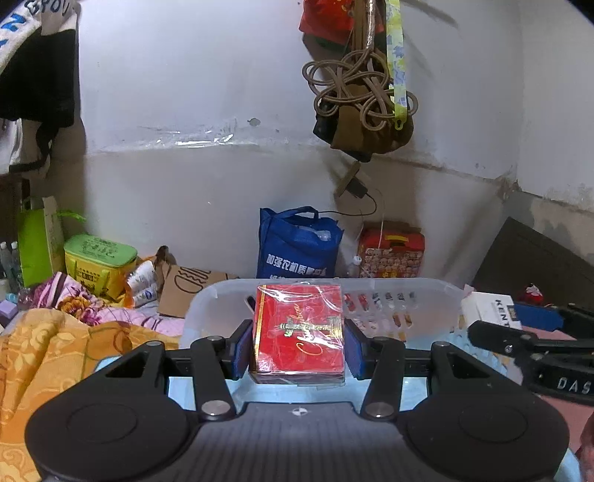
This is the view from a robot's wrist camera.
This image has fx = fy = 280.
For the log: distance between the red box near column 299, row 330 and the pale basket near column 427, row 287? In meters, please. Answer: 0.220m
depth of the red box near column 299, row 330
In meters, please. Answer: 0.132m
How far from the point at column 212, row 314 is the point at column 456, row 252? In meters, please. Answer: 1.176m
